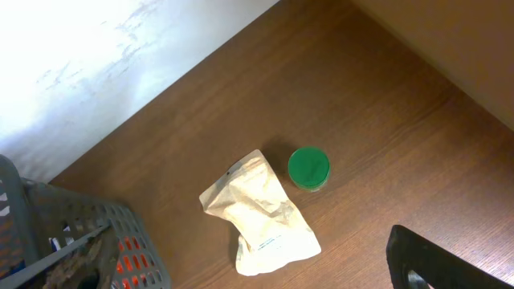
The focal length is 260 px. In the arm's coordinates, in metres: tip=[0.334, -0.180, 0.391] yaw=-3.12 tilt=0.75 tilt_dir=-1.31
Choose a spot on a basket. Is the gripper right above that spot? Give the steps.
Basket: at (50, 215)
Where the gripper would land: (304, 227)
Gap right in the image ≈ -0.299 m
Gap up in the image ≈ 0.013 m
Image right, in the arm's axes = (cos(yaw), sin(yaw)) = (cos(-3.12), sin(-3.12)) = (-1.000, -0.022)
Image up, in the arm's axes = (-sin(yaw), cos(yaw)) = (0.022, -1.000)
Move = gap right × image right + gap up × image up = -0.299 × (-1.000, -0.022) + 0.013 × (0.022, -1.000) = (0.299, -0.006) m
New position = tip + move = (0.334, -0.180) + (0.299, -0.006) = (0.633, -0.186) m
Distance to move = √(0.299² + (-0.006)²) = 0.299 m
Lined up (within 0.02 m)? 0.299 ≥ 0.02, so no
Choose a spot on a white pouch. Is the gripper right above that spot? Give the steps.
White pouch: at (245, 199)
Where the gripper would land: (304, 227)
Gap right in the image ≈ -0.100 m
Gap up in the image ≈ 0.047 m
Image right, in the arm's axes = (cos(yaw), sin(yaw)) = (cos(-3.12), sin(-3.12)) = (-1.000, -0.022)
Image up, in the arm's axes = (-sin(yaw), cos(yaw)) = (0.022, -1.000)
Move = gap right × image right + gap up × image up = -0.100 × (-1.000, -0.022) + 0.047 × (0.022, -1.000) = (0.101, -0.045) m
New position = tip + move = (0.334, -0.180) + (0.101, -0.045) = (0.435, -0.225) m
Distance to move = √(0.101² + (-0.045)²) = 0.111 m
Lined up (within 0.02 m)? 0.111 ≥ 0.02, so no
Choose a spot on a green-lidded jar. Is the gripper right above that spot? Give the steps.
Green-lidded jar: at (309, 164)
Where the gripper would land: (304, 227)
Gap right in the image ≈ 0.017 m
Gap up in the image ≈ 0.097 m
Image right, in the arm's axes = (cos(yaw), sin(yaw)) = (cos(-3.12), sin(-3.12)) = (-1.000, -0.022)
Image up, in the arm's axes = (-sin(yaw), cos(yaw)) = (0.022, -1.000)
Move = gap right × image right + gap up × image up = 0.017 × (-1.000, -0.022) + 0.097 × (0.022, -1.000) = (-0.015, -0.097) m
New position = tip + move = (0.334, -0.180) + (-0.015, -0.097) = (0.319, -0.277) m
Distance to move = √((-0.015)² + (-0.097)²) = 0.098 m
Lined up (within 0.02 m)? 0.098 ≥ 0.02, so no
